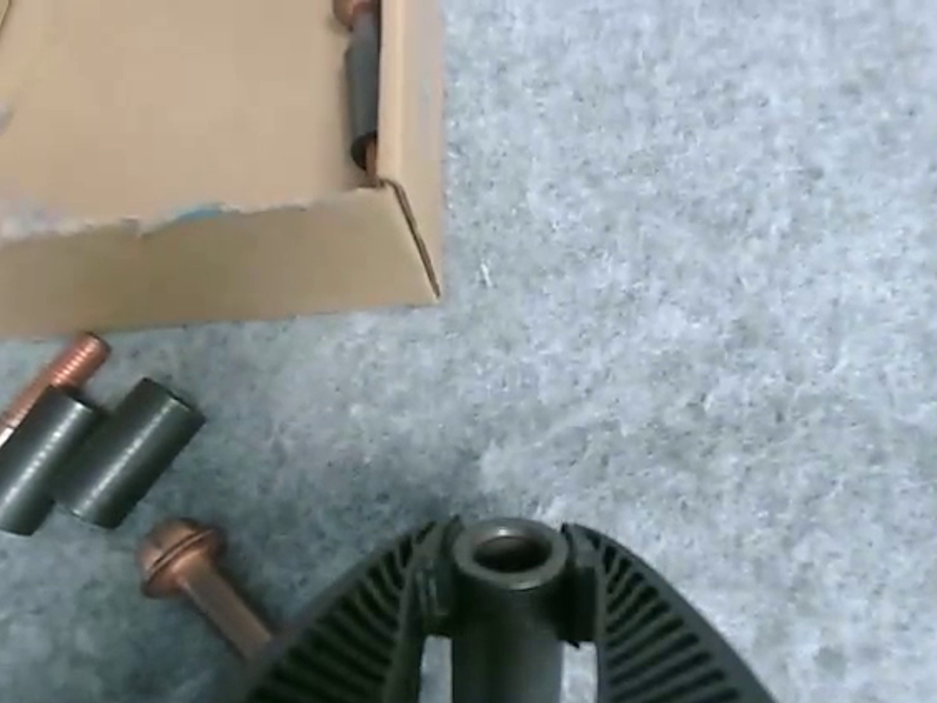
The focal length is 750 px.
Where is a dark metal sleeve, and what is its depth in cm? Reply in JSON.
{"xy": [153, 423], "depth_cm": 18.0}
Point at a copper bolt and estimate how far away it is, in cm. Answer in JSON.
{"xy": [180, 550], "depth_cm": 16.8}
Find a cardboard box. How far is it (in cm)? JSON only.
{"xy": [177, 129], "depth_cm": 23.2}
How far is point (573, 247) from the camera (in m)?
0.206
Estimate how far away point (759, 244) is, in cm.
20.1
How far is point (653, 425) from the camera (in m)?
0.184
